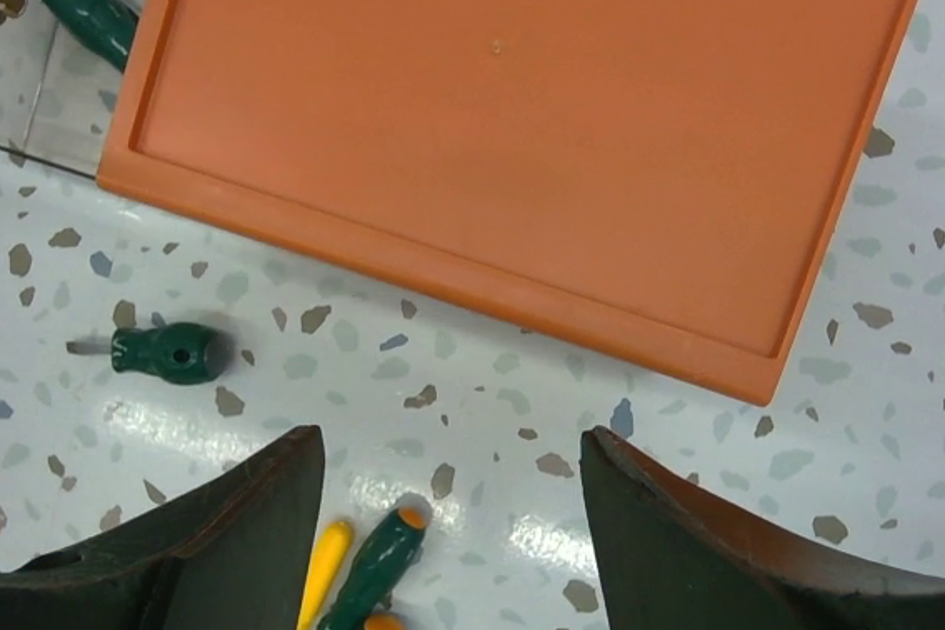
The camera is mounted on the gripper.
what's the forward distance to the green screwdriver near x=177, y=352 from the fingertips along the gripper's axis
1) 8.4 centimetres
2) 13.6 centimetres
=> 2
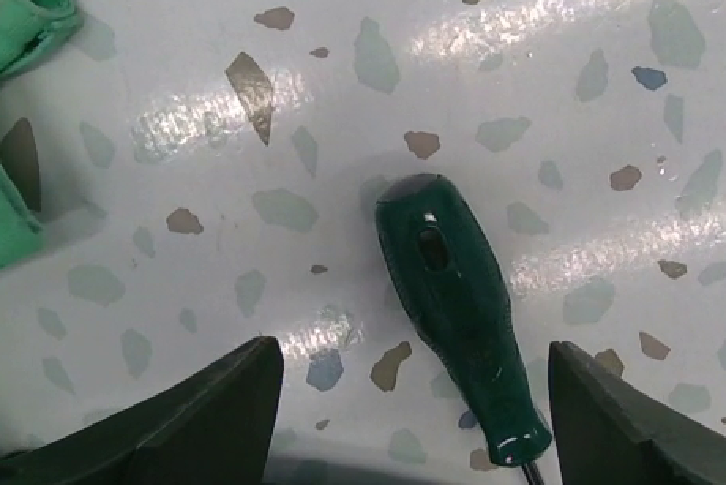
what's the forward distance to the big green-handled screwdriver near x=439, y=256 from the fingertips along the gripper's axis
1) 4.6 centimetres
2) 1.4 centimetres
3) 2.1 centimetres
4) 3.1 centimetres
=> 4
